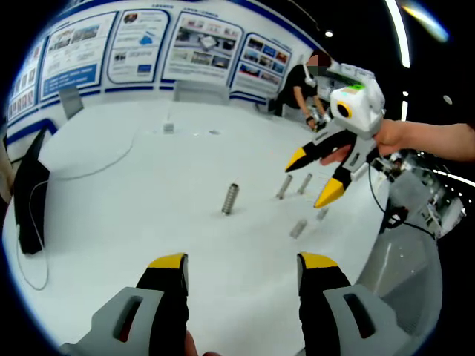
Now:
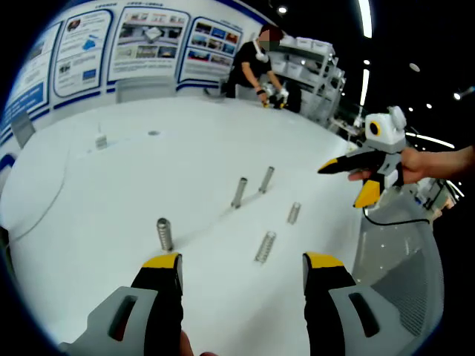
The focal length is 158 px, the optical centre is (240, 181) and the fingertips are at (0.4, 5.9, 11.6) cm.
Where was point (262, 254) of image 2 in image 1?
[295, 234]
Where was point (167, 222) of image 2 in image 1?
[237, 188]
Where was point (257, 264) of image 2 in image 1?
[291, 239]
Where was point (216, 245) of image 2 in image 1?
[262, 219]
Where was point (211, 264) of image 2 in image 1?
[257, 231]
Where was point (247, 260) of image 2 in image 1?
[283, 235]
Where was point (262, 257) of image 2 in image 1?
[294, 235]
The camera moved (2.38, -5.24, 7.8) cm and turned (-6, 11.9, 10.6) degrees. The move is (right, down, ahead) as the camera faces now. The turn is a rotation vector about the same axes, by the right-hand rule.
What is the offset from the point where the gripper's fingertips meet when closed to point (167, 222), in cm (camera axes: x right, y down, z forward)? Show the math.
Match in image 1: (237, 188)
Lens distortion: too large to triangulate
Estimated depth ≈ 14.5 cm
Right of the camera ≈ -7.4 cm
Down from the camera ≈ 4.2 cm
From the fingertips = (right, down, depth) - fingertips = (-7.4, 4.2, 14.5) - (0.4, 5.9, 11.6) = (-7.8, -1.7, 2.9) cm
Would closing now pinch that exact spot? no
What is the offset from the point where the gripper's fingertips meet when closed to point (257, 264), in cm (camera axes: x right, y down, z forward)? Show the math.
Match in image 1: (291, 239)
Lens distortion: too large to triangulate
Estimated depth ≈ 18.9 cm
Right of the camera ≈ 2.3 cm
Down from the camera ≈ 11.1 cm
From the fingertips = (right, down, depth) - fingertips = (2.3, 11.1, 18.9) - (0.4, 5.9, 11.6) = (1.9, 5.2, 7.3) cm
Would closing now pinch that exact spot? no
